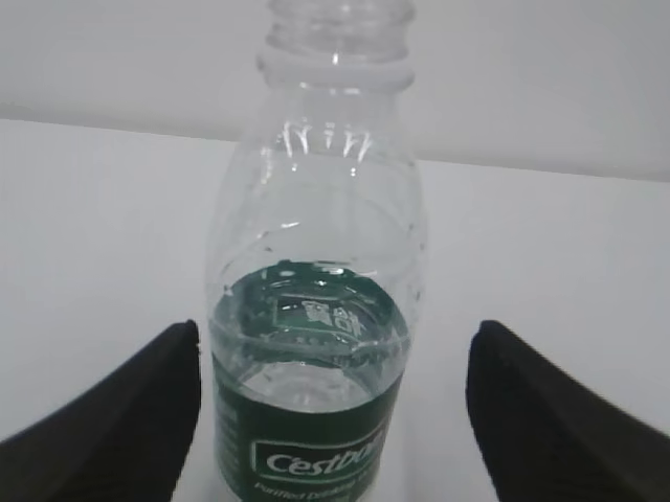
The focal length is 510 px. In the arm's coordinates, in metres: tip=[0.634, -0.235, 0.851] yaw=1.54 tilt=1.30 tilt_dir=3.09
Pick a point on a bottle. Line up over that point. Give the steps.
Bottle: pixel (317, 245)
Where the gripper would land: (326, 377)
Offset right in the image ~ 0.005 m
Offset up in the image ~ 0.160 m
Image right, in the arm's axes = (cos(yaw), sin(yaw)) = (cos(1.54), sin(1.54)) = (0.031, 1.000)
Image up, in the arm's axes = (-sin(yaw), cos(yaw)) = (-1.000, 0.031)
Move = offset right * image right + offset up * image up = 0.005 * (0.031, 1.000) + 0.160 * (-1.000, 0.031) = (-0.160, 0.010) m
Goal = tip + move = (0.634, -0.235) + (-0.160, 0.010) = (0.474, -0.225) m
Length of the move = sqrt((-0.160)**2 + 0.010**2) = 0.160 m
Lined up before moving (within 0.02 m)? 0.160 >= 0.02, so no
